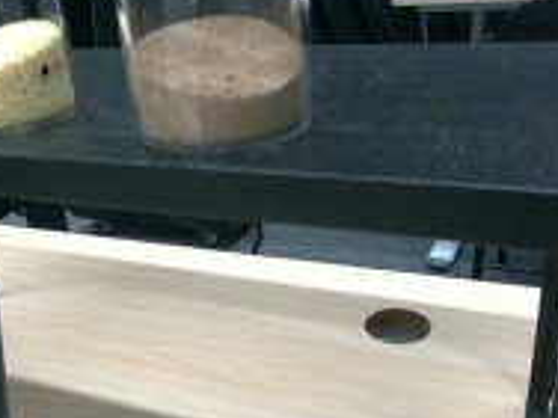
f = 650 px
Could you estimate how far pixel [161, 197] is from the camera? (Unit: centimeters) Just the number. 19.7
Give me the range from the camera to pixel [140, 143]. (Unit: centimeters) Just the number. 21.3
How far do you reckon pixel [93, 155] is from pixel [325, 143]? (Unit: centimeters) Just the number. 7.3
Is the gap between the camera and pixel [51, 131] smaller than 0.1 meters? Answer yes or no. no
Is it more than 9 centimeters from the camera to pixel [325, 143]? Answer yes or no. yes
